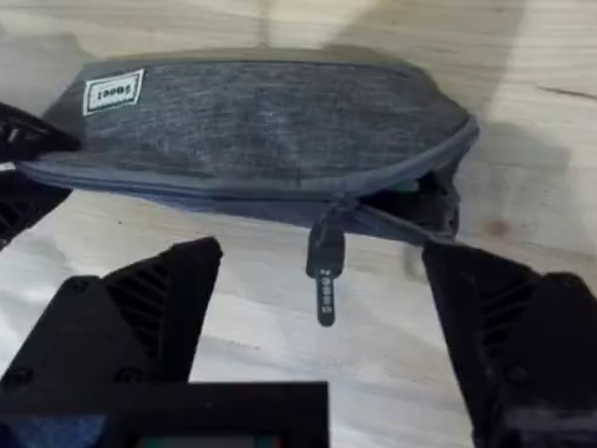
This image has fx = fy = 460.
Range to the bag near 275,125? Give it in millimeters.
205 millimeters.
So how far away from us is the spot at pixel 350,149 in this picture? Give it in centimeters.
19.3 centimeters.
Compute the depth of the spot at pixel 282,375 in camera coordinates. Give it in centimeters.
37.7 centimeters.
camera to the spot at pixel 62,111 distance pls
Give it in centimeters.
25.4 centimeters.
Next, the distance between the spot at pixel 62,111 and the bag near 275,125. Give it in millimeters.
129 millimeters.
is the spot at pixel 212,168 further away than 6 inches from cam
Yep.
